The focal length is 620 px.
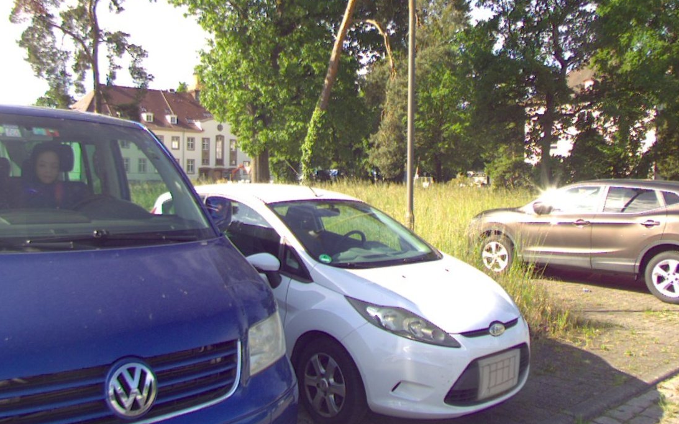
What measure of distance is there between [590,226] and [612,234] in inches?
13.5

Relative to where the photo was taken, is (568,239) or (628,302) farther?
(568,239)

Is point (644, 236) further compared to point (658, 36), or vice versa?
point (658, 36)

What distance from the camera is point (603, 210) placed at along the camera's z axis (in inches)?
357

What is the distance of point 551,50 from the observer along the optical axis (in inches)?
1601

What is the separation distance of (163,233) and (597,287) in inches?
312

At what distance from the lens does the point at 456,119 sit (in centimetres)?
6578

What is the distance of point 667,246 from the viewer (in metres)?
8.66

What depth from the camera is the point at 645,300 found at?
8.33 meters

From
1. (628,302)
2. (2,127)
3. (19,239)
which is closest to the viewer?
(19,239)

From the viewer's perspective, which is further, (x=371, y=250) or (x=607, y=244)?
(x=607, y=244)

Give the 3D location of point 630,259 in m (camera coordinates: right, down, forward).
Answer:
(4.01, 0.63, 8.78)

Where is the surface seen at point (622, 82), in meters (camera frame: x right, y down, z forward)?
(17.39, -7.73, 38.65)

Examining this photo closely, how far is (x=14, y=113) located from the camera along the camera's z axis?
116 inches

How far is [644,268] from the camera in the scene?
28.5 feet

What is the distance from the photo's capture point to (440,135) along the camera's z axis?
65030 millimetres

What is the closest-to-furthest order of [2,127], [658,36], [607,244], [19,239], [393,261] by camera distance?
1. [19,239]
2. [2,127]
3. [393,261]
4. [607,244]
5. [658,36]

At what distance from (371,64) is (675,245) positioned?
25.1 metres

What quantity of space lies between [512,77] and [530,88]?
2.86 metres

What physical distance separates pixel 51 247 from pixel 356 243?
10.9ft

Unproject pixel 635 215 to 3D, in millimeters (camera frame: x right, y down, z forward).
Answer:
(4070, 30, 8727)

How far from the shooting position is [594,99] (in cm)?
3898

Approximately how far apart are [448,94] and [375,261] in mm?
63837
